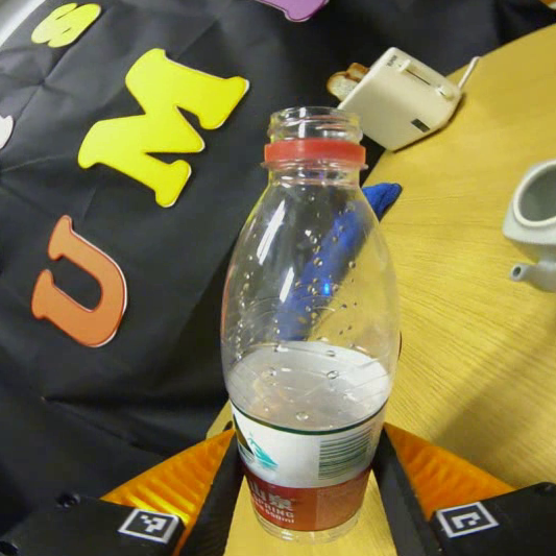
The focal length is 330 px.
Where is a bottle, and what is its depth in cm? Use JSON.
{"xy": [310, 317], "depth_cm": 8.7}
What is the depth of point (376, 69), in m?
0.352
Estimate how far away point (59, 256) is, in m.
0.600
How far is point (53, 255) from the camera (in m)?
0.597
